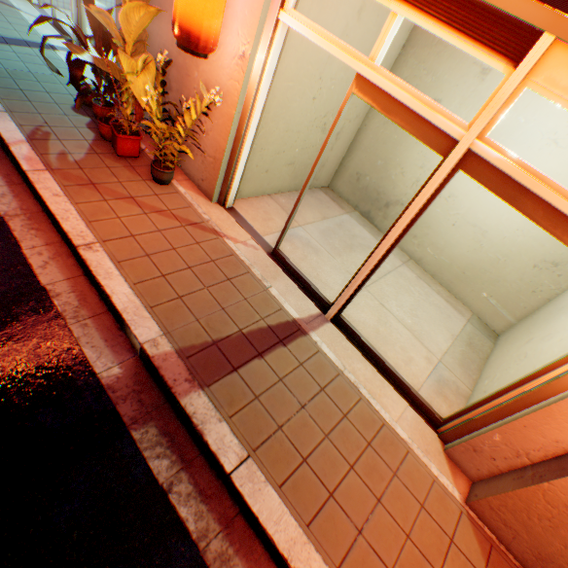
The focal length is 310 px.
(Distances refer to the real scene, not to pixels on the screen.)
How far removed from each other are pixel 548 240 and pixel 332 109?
3902mm

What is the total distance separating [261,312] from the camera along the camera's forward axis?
3716 millimetres

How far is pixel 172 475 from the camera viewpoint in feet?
8.16

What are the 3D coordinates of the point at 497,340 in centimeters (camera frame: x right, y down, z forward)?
(363, 97, 518)

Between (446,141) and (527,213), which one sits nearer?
(527,213)

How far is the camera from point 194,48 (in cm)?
308

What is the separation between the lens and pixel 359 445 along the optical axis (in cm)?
303

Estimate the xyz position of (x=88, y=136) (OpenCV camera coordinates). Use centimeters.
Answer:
(-291, -220, 478)

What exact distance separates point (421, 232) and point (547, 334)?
2.67m

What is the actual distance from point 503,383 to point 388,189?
391 centimetres

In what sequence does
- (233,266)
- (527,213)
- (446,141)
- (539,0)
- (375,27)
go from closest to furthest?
(539,0)
(527,213)
(446,141)
(233,266)
(375,27)

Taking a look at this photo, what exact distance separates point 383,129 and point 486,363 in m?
4.37

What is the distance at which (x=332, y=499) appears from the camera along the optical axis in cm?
261

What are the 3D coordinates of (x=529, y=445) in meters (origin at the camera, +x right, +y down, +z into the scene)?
(2.21, 1.46, 2.72)

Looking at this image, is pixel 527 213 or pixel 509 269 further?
pixel 509 269

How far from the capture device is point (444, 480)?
3118mm

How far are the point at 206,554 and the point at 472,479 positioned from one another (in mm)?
2739

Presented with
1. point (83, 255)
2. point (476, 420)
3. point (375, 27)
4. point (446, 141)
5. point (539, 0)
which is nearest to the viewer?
point (539, 0)

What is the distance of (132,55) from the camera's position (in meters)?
4.13

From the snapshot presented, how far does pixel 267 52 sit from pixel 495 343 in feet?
17.8

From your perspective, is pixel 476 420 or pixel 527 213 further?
pixel 476 420

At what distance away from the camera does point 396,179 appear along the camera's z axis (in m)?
5.86

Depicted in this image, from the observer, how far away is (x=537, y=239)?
184 inches
